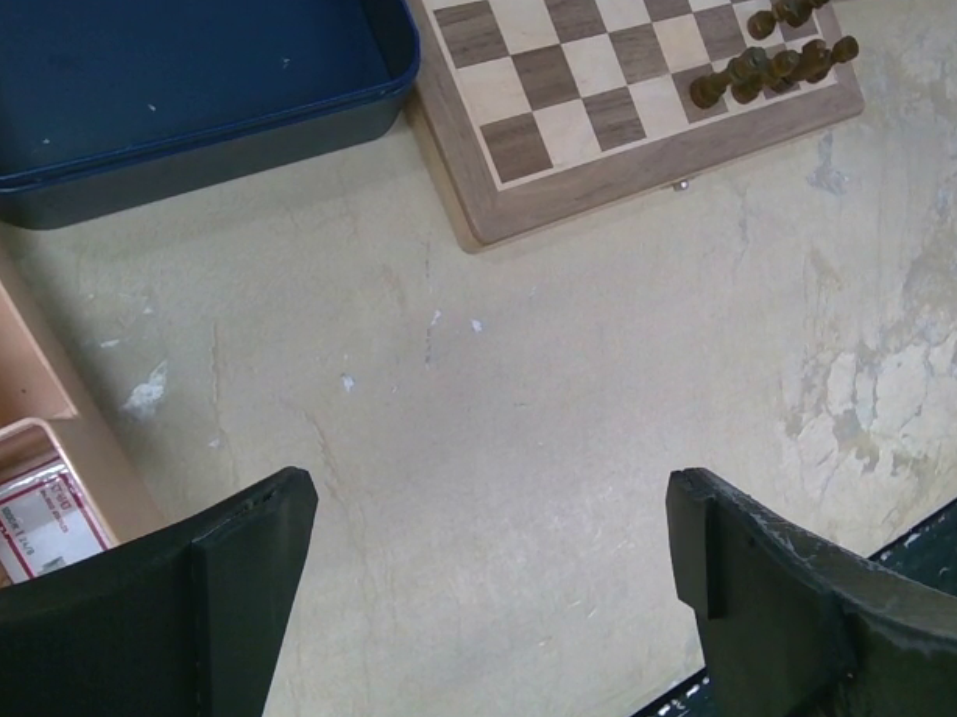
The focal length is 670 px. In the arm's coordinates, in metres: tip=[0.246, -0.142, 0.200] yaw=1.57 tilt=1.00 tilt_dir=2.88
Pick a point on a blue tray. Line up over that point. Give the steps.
Blue tray: at (98, 98)
Spot straight below the gripper: (367, 464)
Offset right in the image ≈ -0.123 m
Offset up in the image ≈ 0.156 m
Image right, in the arm's axes = (cos(yaw), sin(yaw)) = (cos(1.57), sin(1.57)) = (0.001, 1.000)
Image up, in the arm's axes = (-sin(yaw), cos(yaw)) = (-1.000, 0.001)
Move = offset right × image right + offset up × image up = -0.123 × (0.001, 1.000) + 0.156 × (-1.000, 0.001) = (-0.156, -0.123) m
New position = tip + move = (0.246, -0.142) + (-0.156, -0.123) = (0.090, -0.265) m
Distance to move = √((-0.156)² + (-0.123)²) = 0.199 m
Lined up before the move (within 0.02 m)? 0.199 ≥ 0.02, so no
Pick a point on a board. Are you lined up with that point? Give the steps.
Board: at (563, 128)
Spot straight below the gripper: (367, 464)
Offset right in the image ≈ 0.088 m
Offset up in the image ≈ 0.172 m
Image right, in the arm's axes = (cos(yaw), sin(yaw)) = (cos(1.57), sin(1.57)) = (0.001, 1.000)
Image up, in the arm's axes = (-sin(yaw), cos(yaw)) = (-1.000, 0.001)
Move = offset right × image right + offset up × image up = 0.088 × (0.001, 1.000) + 0.172 × (-1.000, 0.001) = (-0.172, 0.088) m
New position = tip + move = (0.246, -0.142) + (-0.172, 0.088) = (0.074, -0.054) m
Distance to move = √((-0.172)² + 0.088²) = 0.193 m
Lined up (within 0.02 m)? 0.193 ≥ 0.02, so no
